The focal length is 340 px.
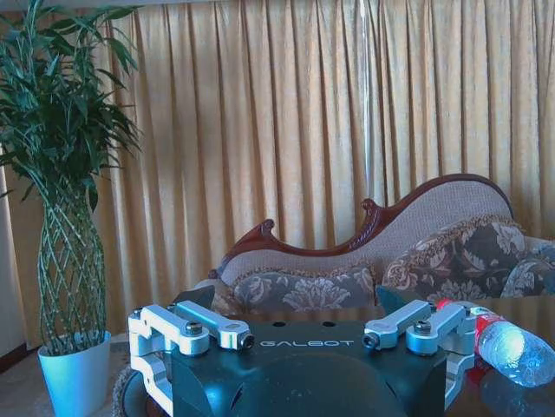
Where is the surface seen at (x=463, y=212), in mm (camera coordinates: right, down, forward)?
(979, -4, 1803)

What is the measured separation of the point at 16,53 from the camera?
1.59 metres

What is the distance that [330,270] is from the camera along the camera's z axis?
1.76 metres

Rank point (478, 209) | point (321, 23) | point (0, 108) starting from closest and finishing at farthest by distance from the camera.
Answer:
point (0, 108) < point (478, 209) < point (321, 23)

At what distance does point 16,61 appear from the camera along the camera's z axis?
1.54 metres

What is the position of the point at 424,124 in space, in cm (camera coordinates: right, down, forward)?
(103.9, -63.1, 243.0)

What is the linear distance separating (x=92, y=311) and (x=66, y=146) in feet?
2.79

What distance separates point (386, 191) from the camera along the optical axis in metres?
2.43

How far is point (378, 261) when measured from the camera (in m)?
1.80

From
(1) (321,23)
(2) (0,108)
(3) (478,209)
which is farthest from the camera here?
(1) (321,23)

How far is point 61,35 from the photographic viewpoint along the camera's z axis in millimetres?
1781

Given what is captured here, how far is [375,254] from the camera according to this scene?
72.49 inches

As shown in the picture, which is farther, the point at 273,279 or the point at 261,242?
the point at 261,242

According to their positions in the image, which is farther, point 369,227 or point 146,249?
point 146,249

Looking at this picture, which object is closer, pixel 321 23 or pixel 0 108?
pixel 0 108

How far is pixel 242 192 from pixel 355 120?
3.059 ft

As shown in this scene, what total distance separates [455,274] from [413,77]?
58.46 inches

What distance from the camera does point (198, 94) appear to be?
2.36 metres

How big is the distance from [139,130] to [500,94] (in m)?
2.56

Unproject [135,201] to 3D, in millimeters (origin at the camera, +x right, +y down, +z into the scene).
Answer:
(-1009, -78, 2398)

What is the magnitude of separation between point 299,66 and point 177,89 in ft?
2.82

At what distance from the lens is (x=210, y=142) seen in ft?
7.83

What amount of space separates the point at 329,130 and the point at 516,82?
1.40 meters
